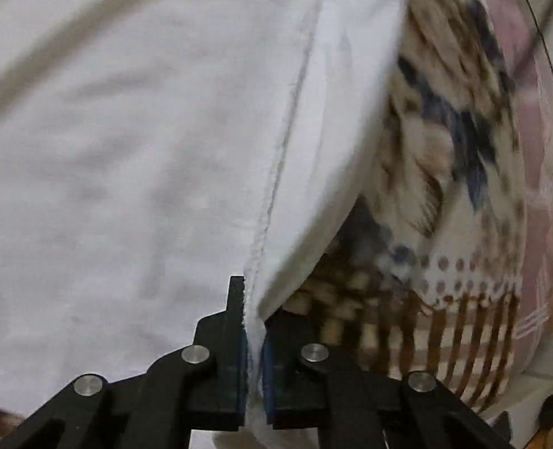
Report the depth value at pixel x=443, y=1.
Maybe 28.8 cm.
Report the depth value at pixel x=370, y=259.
Maybe 22.7 cm.
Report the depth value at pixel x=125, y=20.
Maybe 17.6 cm.
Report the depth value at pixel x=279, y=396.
Maybe 7.2 cm.
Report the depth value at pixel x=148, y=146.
Maybe 18.0 cm.
